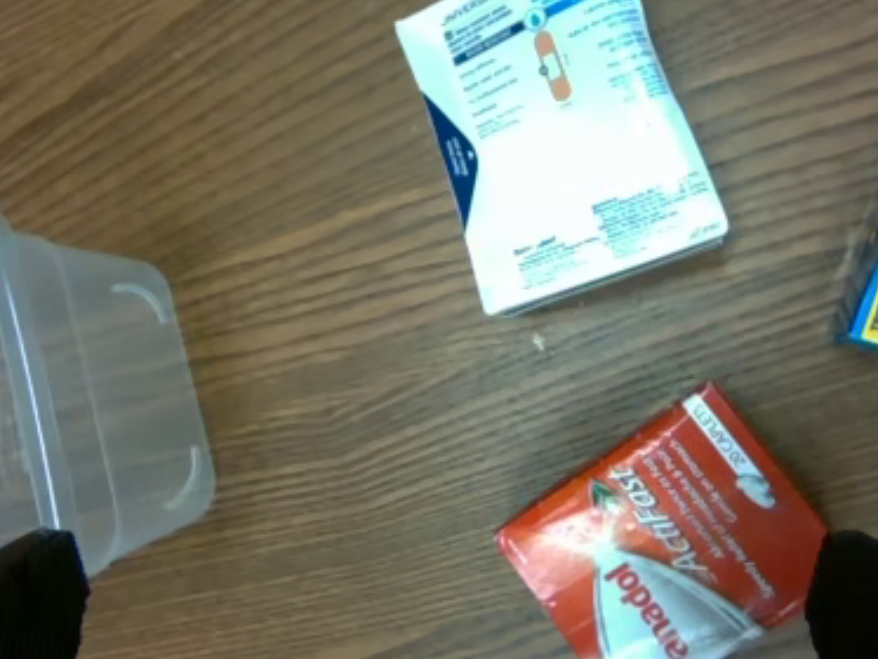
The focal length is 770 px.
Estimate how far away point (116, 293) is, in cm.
28.6
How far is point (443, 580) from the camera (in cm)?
28.8
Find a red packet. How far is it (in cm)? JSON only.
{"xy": [664, 551], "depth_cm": 23.6}
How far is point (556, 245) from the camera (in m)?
0.244
